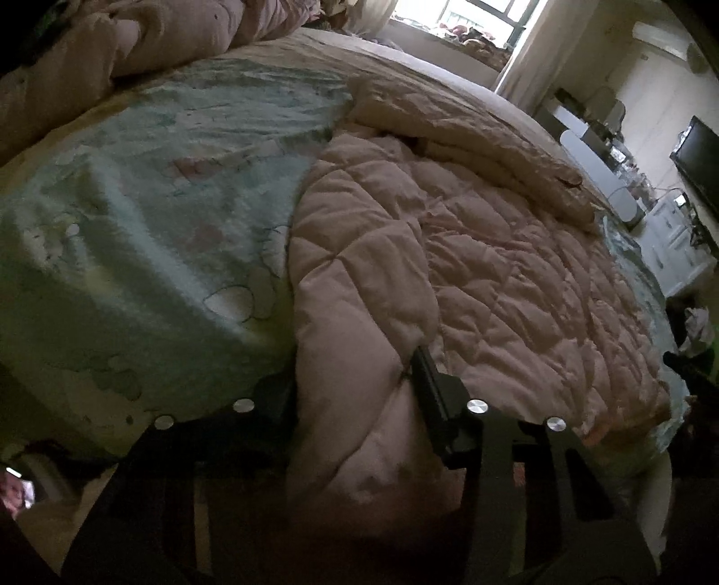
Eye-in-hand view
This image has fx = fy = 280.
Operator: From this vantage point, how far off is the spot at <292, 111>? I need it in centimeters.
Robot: 34.0 centimeters.
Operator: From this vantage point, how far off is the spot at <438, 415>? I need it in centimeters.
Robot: 7.7 centimeters.
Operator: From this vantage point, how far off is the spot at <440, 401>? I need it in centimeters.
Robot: 8.2 centimeters.
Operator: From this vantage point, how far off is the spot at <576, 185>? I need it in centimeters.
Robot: 35.7 centimeters.
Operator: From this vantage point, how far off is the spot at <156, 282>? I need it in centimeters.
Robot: 13.2 centimeters.
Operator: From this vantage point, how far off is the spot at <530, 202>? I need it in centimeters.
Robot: 33.1 centimeters.
